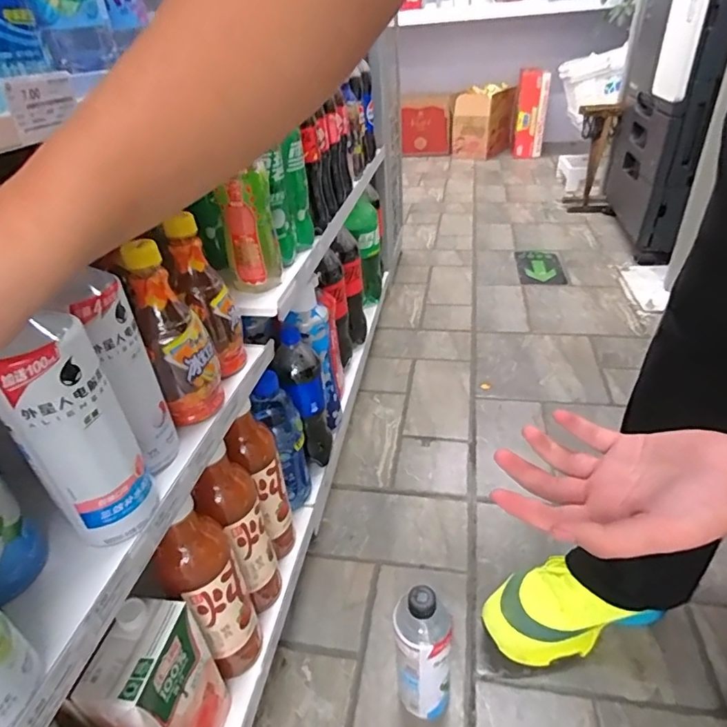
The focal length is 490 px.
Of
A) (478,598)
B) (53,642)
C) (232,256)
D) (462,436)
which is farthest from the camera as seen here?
(462,436)

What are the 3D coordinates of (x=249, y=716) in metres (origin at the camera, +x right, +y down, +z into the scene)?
(-0.130, 0.401, 0.560)

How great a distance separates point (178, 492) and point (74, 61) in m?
0.33

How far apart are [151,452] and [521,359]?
3.347 ft

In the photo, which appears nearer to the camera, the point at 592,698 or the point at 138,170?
the point at 138,170

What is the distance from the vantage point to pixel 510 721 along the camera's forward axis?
1.996 feet

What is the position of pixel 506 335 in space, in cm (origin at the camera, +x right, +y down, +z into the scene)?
(39.4, -7.7, 136.0)

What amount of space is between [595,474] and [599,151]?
2.13 m

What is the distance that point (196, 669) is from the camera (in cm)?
49.4

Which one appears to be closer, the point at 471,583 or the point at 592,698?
the point at 592,698

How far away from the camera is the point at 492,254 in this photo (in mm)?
1837

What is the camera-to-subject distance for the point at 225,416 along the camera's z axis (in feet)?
1.68

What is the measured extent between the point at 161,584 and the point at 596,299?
1.41 m

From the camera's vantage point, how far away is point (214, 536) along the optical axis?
1.710 feet

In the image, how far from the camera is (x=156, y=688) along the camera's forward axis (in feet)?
1.43

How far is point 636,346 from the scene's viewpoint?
1250 mm

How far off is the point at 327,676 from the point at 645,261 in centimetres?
158.0

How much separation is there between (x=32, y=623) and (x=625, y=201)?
225.6 centimetres

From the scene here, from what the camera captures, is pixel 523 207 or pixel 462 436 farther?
pixel 523 207

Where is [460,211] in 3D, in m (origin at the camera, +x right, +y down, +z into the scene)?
(0.451, -0.708, 2.298)

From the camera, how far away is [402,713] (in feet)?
2.06

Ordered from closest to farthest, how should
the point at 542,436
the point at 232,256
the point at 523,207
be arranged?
the point at 542,436 < the point at 232,256 < the point at 523,207

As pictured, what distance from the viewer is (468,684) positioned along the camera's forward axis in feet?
2.13
